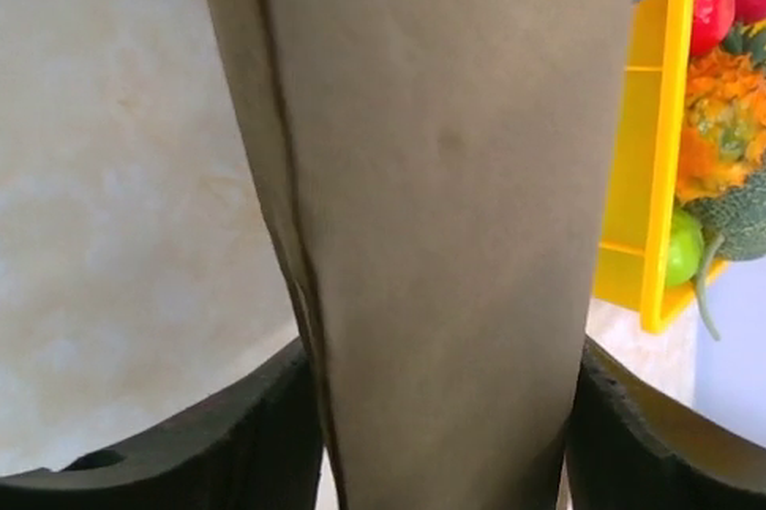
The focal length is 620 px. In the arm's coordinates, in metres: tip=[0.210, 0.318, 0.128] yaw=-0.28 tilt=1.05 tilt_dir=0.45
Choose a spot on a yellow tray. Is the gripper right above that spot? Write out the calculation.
Yellow tray: at (643, 176)
Spot straight below the gripper: (188, 258)
Gap right in the image ≈ 0.292 m
Gap up in the image ≈ 0.004 m
Image right, in the arm's axes = (cos(yaw), sin(yaw)) = (cos(-0.28), sin(-0.28)) = (0.961, -0.276)
Image up, in the arm's axes = (-sin(yaw), cos(yaw)) = (0.276, 0.961)
Move = gap right × image right + gap up × image up = 0.292 × (0.961, -0.276) + 0.004 × (0.276, 0.961) = (0.282, -0.077) m
Target = tip + move = (0.210, 0.318) + (0.282, -0.077) = (0.492, 0.241) m
Distance to move = √(0.282² + (-0.077)²) = 0.292 m
Lined up (within 0.02 m)? 0.292 ≥ 0.02, so no
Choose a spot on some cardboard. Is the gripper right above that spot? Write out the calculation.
Cardboard: at (422, 26)
Spot straight below the gripper: (188, 258)
Gap right in the image ≈ -0.060 m, after correcting for the viewing angle (in raw pixels, the point is right of the landing spot)
Gap up in the image ≈ 0.064 m
Image right, in the arm's axes = (cos(yaw), sin(yaw)) = (cos(-0.28), sin(-0.28)) = (0.961, -0.276)
Image up, in the arm's axes = (-sin(yaw), cos(yaw)) = (0.276, 0.961)
Move = gap right × image right + gap up × image up = -0.060 × (0.961, -0.276) + 0.064 × (0.276, 0.961) = (-0.040, 0.078) m
Target = tip + move = (0.210, 0.318) + (-0.040, 0.078) = (0.170, 0.396) m
Distance to move = √((-0.040)² + 0.078²) = 0.088 m
Lined up (within 0.02 m)? 0.088 ≥ 0.02, so no
